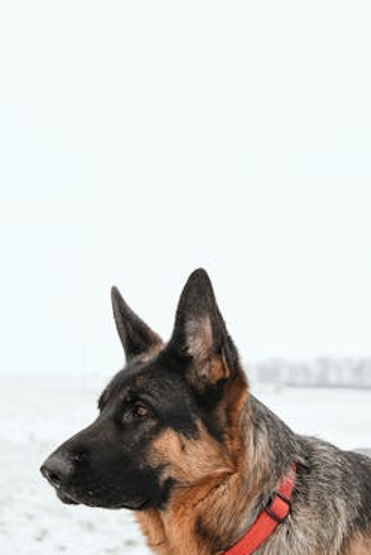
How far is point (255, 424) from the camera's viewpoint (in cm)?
419

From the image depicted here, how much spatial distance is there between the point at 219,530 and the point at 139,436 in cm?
63

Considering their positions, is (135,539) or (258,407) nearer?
(258,407)

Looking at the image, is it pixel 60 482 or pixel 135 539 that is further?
pixel 135 539

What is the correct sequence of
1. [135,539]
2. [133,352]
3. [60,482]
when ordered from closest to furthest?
[60,482]
[133,352]
[135,539]

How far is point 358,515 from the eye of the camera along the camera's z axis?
4272 millimetres

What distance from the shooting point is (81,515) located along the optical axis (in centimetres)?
1386

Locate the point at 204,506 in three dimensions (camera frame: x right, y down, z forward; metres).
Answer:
(0.09, 1.16, 4.08)

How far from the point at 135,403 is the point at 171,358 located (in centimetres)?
29

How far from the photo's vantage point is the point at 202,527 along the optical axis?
408 centimetres

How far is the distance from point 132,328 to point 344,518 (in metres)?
1.60

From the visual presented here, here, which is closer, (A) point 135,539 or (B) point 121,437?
(B) point 121,437

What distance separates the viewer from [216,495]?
160 inches

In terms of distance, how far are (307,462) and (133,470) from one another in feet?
3.25

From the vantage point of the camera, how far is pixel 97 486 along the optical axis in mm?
3965

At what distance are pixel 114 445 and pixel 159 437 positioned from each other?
0.22 meters

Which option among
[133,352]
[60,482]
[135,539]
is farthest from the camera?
[135,539]

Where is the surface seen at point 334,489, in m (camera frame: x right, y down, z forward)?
(0.80, 1.14, 4.28)

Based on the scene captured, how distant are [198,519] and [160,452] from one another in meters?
0.40

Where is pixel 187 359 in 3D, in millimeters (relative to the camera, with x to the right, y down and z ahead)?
(11, 418, 4126)

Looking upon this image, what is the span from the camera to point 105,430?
13.5 ft

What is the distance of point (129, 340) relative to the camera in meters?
4.73

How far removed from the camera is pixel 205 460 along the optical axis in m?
4.05
